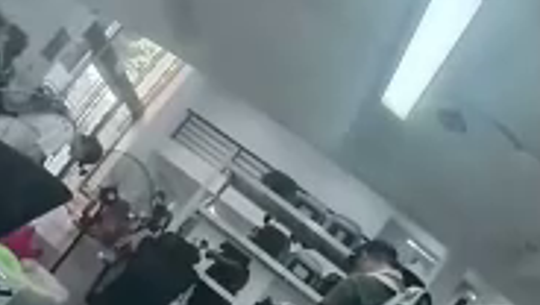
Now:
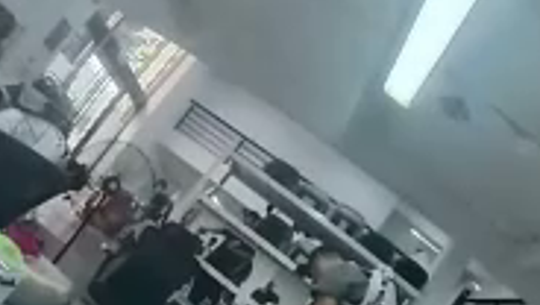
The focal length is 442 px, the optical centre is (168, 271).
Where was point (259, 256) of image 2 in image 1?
[256, 266]
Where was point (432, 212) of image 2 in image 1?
[429, 223]
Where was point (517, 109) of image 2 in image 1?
[515, 121]
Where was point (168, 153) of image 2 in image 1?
[166, 163]
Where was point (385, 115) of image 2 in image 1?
[383, 127]
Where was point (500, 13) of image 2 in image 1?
[498, 26]
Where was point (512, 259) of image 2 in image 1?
[508, 269]
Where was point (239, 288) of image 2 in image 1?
[235, 297]
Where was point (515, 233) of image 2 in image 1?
[511, 243]
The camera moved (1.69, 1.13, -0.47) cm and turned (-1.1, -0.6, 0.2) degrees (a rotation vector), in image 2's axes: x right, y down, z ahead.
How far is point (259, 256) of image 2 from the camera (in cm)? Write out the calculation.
Same point in image 1: (256, 266)
Lens distortion: small
Without the rotation = (256, 266) rotated by (1.1, 0.6, -0.2) degrees = (261, 257)
Shift in x = 261 - 259 = 2 px, too small to triangulate
Depth ≈ 353.1 cm
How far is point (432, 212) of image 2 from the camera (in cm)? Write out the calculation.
Same point in image 1: (429, 223)
Lens distortion: too large to triangulate
Depth ≈ 347.9 cm
